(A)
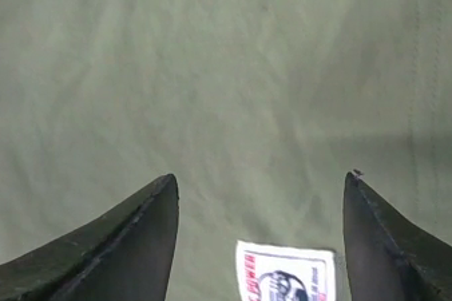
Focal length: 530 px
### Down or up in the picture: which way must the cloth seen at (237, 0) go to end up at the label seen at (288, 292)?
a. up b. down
b

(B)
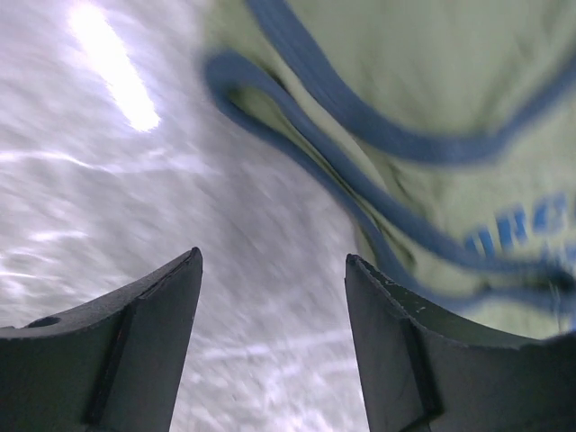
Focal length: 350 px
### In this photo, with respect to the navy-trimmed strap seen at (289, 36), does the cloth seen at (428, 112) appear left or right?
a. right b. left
a

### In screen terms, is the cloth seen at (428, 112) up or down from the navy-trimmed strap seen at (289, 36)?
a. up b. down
b

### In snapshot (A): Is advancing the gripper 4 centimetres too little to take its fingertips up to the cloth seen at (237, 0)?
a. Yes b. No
a

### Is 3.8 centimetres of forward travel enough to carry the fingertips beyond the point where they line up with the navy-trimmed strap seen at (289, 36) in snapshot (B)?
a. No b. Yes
a

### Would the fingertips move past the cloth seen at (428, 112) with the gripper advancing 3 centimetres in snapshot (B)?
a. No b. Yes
a

